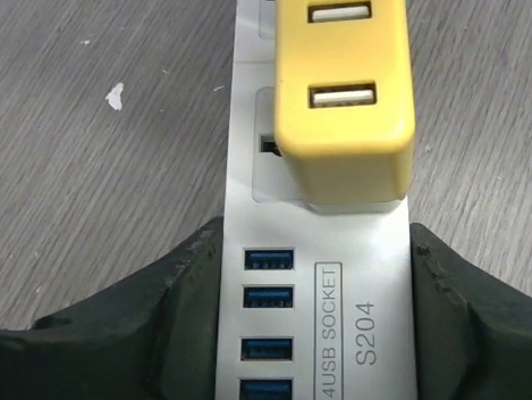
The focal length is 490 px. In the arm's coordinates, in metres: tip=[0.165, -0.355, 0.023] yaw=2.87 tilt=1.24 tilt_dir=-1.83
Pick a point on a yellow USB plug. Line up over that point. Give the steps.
Yellow USB plug: pixel (343, 60)
Going straight down, the gripper lands at: (315, 233)
Error right in the picture ~ 0.010 m
Error up in the picture ~ 0.014 m
Picture right, in the arm's axes = (cos(yaw), sin(yaw)) = (cos(2.87), sin(2.87)) = (-0.963, 0.268)
Picture up, in the arm's axes = (-sin(yaw), cos(yaw)) = (-0.268, -0.963)
Move = error right * picture right + error up * picture up = 0.010 * (-0.963, 0.268) + 0.014 * (-0.268, -0.963) = (-0.013, -0.011) m
Goal = tip + move = (0.165, -0.355) + (-0.013, -0.011) = (0.152, -0.366) m
Length of the move = sqrt((-0.013)**2 + (-0.011)**2) = 0.017 m
Already lined up (within 0.02 m)? 0.017 < 0.02, so yes
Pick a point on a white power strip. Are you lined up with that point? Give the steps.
White power strip: pixel (315, 386)
Going straight down, the gripper lands at: (315, 233)
Error right in the picture ~ 0.001 m
Error up in the picture ~ -0.042 m
Picture right, in the arm's axes = (cos(yaw), sin(yaw)) = (cos(2.87), sin(2.87)) = (-0.963, 0.268)
Picture up, in the arm's axes = (-sin(yaw), cos(yaw)) = (-0.268, -0.963)
Move = error right * picture right + error up * picture up = 0.001 * (-0.963, 0.268) + (-0.042) * (-0.268, -0.963) = (0.010, 0.041) m
Goal = tip + move = (0.165, -0.355) + (0.010, 0.041) = (0.175, -0.314) m
Length of the move = sqrt(0.010**2 + 0.041**2) = 0.042 m
Lined up (within 0.02 m)? 0.042 >= 0.02, so no
